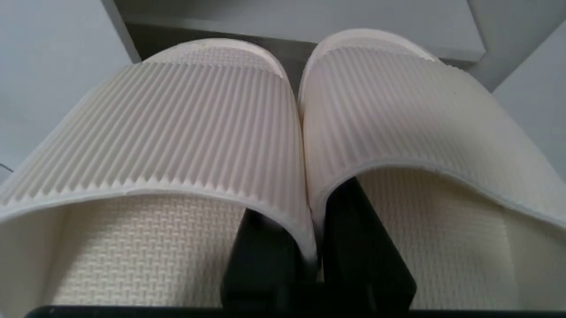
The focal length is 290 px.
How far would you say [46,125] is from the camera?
0.262 meters

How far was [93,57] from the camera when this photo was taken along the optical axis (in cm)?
18.5

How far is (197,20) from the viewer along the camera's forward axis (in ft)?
0.767

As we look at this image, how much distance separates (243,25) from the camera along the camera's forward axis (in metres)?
0.231

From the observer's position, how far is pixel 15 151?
0.315 meters

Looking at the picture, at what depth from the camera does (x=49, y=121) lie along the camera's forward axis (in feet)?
0.839
